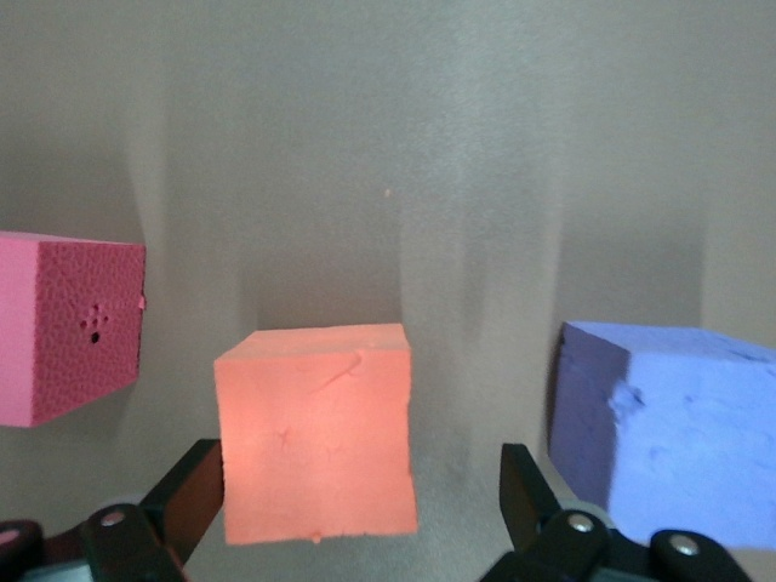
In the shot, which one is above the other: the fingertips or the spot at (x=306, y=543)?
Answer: the fingertips
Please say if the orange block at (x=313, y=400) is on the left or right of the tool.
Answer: left
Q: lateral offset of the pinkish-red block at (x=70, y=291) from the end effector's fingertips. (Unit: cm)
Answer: left 10.0
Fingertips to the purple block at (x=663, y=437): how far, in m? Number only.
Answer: 0.099
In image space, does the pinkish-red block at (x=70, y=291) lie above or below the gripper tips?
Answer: above
